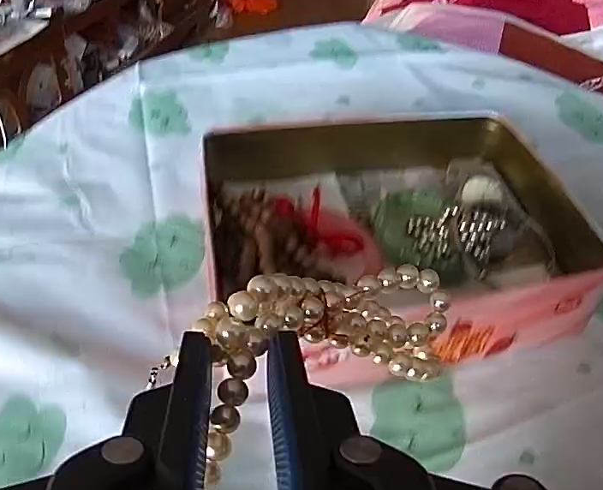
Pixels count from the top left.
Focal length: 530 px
how far away is the point at 564,486 from the camera in this shot
(1) 7 inches
(2) 74 inches
(3) 16 inches
(4) 34 inches
Answer:
1
Check whether the distance from the camera to the point at 75,19 exceeds 30 inches.
(1) Yes
(2) No
Answer:
1
What distance separates the point at 239,182 from the point at 86,58?
(1) 106 inches
(2) 55 inches
Answer:
2
Depth estimate for the point at 86,343, please.
(1) 9 inches
(2) 5 inches
Answer:
1
the point at 169,283 vs the point at 239,182, which is further away
(1) the point at 169,283
(2) the point at 239,182
Answer:
2
Estimate the distance between the camera and the point at 86,58.
(1) 29 inches
(2) 217 inches
(3) 111 inches
(4) 57 inches
Answer:
4
Report the point-to-point distance between the point at 75,19 and the point at 169,283.
(1) 52 inches
(2) 242 inches
(3) 112 inches
Answer:
1
